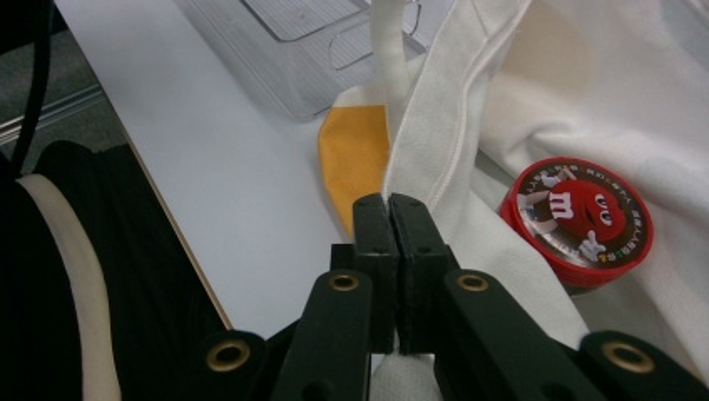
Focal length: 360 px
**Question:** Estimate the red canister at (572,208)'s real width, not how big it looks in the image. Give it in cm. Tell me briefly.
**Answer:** To grasp the red canister at (572,208), the gripper must open about 6.3 centimeters.

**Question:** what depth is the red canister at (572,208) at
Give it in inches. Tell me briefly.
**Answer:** In camera coordinates, the red canister at (572,208) has a depth of 6.7 inches.

